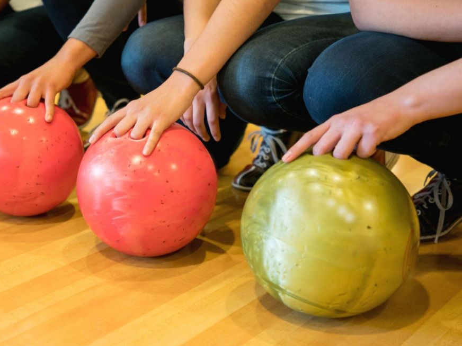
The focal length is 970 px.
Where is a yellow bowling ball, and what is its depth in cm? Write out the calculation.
Pixel: (330, 234)
Edges: (241, 223), (418, 246)
Span in the image = √((418 − 241)² + (246 − 223)²) = 178 px
Physical span ≈ 23.8 cm
Depth = focal length × physical span / span in the image = 970 × 23.8 / 178 = 129.7 cm
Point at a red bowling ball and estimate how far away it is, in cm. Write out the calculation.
Pixel: (147, 192)
Edges: (78, 200), (216, 183)
Span in the image = √((216 − 78)² + (200 − 183)²) = 139 px
Physical span ≈ 20.8 cm
Depth = focal length × physical span / span in the image = 970 × 20.8 / 139 = 145.2 cm
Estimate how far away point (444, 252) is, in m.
1.56
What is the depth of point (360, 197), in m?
1.27
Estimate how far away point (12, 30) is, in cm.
202.1
